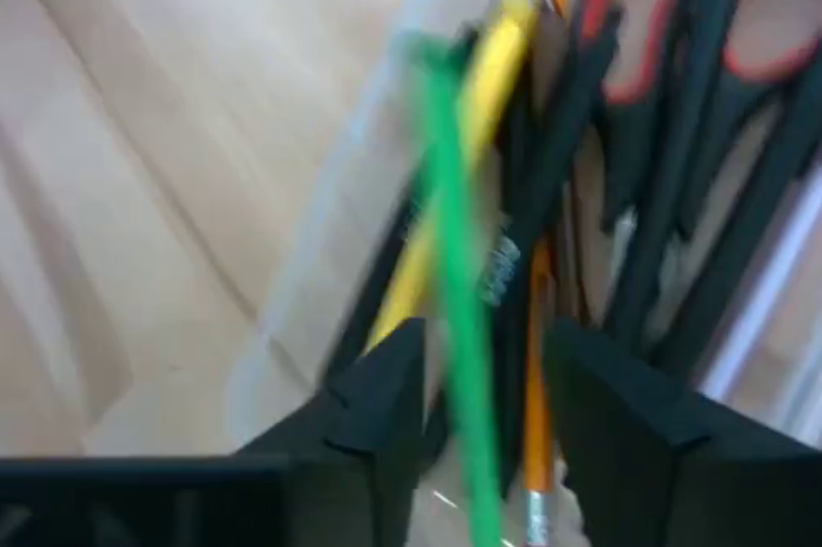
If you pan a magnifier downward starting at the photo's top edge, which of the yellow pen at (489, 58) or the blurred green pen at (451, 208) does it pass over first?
The yellow pen.
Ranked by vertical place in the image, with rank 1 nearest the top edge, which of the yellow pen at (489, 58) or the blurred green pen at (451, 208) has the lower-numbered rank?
The yellow pen.
